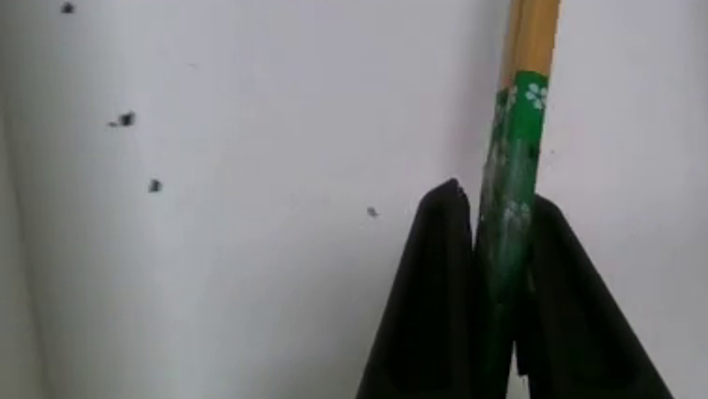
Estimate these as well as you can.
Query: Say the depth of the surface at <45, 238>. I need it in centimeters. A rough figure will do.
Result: 18 centimeters
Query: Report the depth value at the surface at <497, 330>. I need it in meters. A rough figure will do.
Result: 0.10 meters
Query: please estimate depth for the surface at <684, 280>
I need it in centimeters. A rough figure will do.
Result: 20 centimeters
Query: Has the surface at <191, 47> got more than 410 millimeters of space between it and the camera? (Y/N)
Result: N
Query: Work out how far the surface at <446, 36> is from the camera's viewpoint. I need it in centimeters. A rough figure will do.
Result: 20 centimeters
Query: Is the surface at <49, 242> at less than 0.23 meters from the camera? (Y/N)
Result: Y
